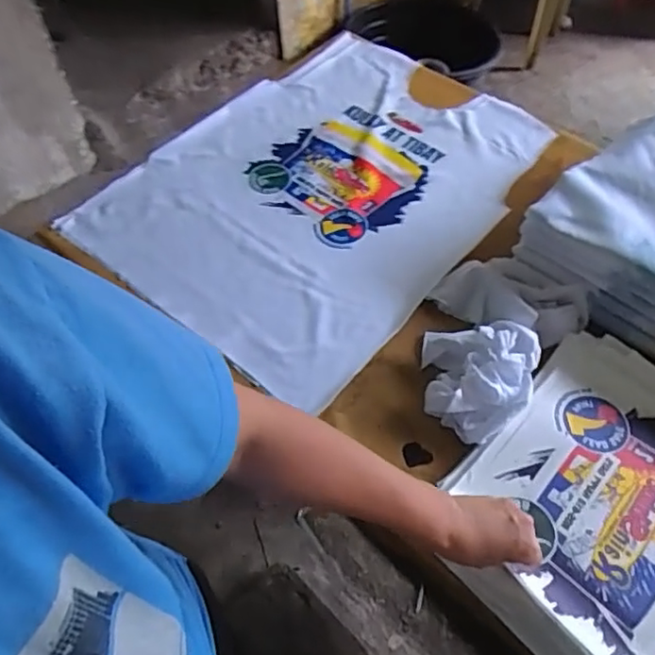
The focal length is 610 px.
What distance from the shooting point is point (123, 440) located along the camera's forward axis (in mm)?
236

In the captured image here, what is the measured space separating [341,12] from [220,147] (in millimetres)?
1923

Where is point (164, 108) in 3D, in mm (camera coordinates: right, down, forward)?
(-586, -789, 2177)

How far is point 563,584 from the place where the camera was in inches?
24.14

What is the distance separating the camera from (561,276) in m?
0.832

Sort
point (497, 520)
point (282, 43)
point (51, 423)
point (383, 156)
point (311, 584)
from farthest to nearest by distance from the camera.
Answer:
1. point (282, 43)
2. point (311, 584)
3. point (383, 156)
4. point (497, 520)
5. point (51, 423)

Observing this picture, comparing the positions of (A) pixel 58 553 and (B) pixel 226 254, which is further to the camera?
(B) pixel 226 254

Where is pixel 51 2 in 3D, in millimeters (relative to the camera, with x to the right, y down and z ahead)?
(-990, -1166, 2169)

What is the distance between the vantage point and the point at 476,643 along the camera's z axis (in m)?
1.268

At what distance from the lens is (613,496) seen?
0.665 m

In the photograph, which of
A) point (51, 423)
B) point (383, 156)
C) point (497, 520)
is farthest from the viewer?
point (383, 156)

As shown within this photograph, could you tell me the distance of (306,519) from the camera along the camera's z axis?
140.2cm

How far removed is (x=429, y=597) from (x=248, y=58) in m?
1.945

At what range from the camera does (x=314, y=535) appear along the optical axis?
137.9 centimetres

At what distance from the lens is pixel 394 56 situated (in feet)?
3.890

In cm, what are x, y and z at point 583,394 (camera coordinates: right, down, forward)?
(31.1, 8.2, 73.4)

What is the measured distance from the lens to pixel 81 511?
0.222 meters

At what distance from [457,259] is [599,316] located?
208 millimetres

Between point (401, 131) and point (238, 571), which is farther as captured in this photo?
point (238, 571)

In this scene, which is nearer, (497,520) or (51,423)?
(51,423)

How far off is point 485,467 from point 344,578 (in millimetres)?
757

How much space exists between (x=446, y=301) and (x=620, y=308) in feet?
0.733

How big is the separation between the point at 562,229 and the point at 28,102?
1562 mm
